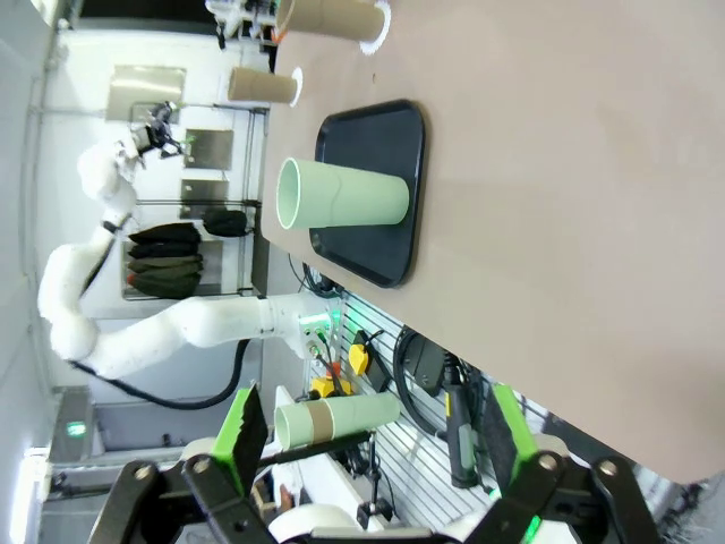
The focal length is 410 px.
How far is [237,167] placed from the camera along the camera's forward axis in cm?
417.6

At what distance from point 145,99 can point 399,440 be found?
415.1 cm

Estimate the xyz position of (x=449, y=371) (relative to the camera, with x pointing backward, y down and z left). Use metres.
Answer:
(-0.668, 0.146, -0.143)

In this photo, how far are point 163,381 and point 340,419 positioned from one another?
14.572 ft

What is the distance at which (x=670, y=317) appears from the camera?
0.249 meters

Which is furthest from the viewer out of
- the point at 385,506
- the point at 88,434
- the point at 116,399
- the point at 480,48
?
the point at 116,399

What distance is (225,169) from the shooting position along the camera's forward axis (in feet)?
13.537

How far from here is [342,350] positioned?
3.339ft

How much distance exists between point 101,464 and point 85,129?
332.4 cm

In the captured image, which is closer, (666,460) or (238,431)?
(238,431)

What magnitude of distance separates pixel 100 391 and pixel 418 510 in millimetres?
4667

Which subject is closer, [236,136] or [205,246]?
[236,136]

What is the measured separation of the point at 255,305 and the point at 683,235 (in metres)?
0.928

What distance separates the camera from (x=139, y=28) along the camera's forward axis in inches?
121.87

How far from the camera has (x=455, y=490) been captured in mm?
674

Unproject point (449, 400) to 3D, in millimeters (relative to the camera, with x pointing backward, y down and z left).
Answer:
(-629, 187, -136)

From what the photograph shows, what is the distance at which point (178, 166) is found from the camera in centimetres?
385.7

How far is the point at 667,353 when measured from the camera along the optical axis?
0.819 feet

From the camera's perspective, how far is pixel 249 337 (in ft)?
3.317

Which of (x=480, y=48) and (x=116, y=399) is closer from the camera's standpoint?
(x=480, y=48)

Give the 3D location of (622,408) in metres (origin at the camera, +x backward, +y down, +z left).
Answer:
(-0.283, 0.104, -0.215)

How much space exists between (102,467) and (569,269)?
4.173 metres

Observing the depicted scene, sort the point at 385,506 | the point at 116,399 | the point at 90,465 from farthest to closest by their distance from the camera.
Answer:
1. the point at 116,399
2. the point at 90,465
3. the point at 385,506
